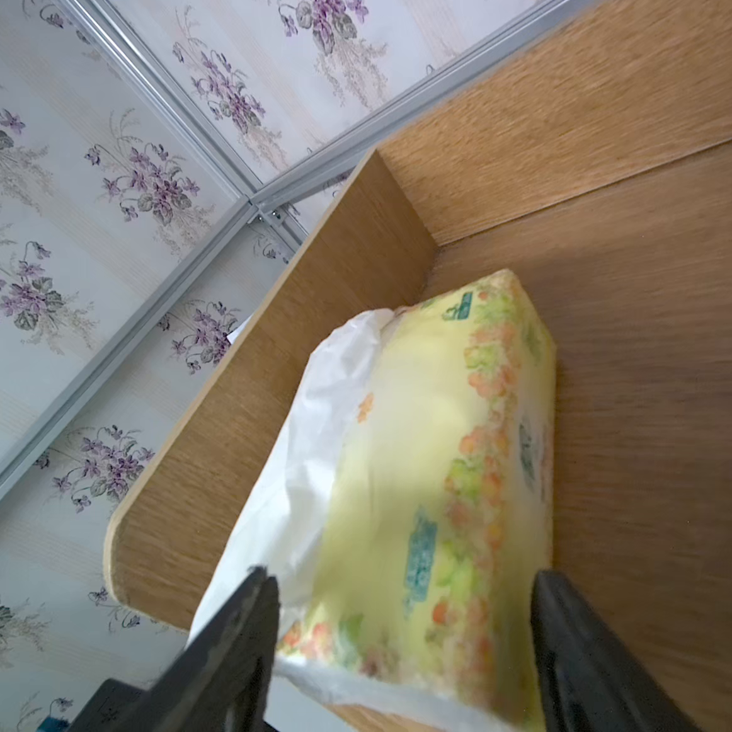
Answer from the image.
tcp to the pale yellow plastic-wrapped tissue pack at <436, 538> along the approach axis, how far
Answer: 0.9 cm
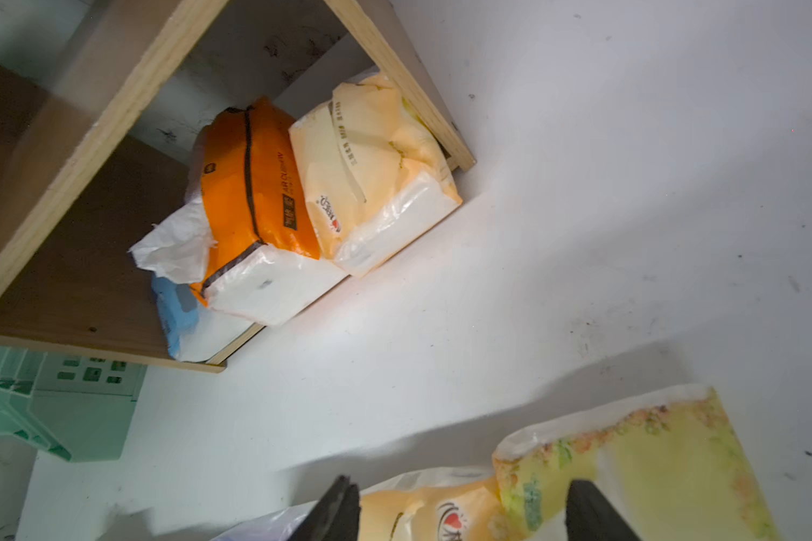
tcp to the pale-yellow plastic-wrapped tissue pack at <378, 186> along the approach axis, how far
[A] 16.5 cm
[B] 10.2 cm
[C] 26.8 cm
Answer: [A]
